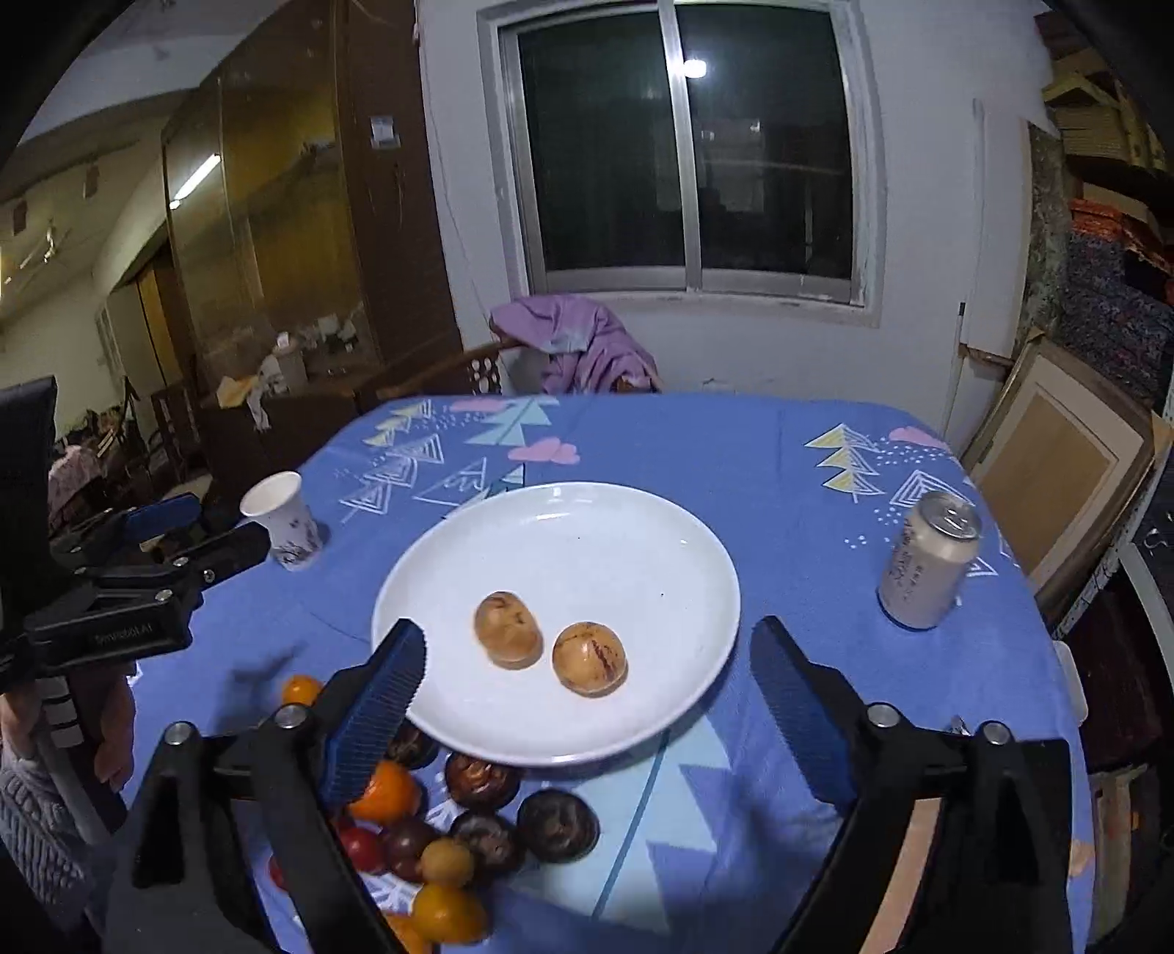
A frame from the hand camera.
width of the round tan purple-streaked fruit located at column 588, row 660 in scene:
4.3 cm
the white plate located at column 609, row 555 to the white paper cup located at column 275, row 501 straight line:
34.1 cm
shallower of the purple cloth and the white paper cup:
The white paper cup
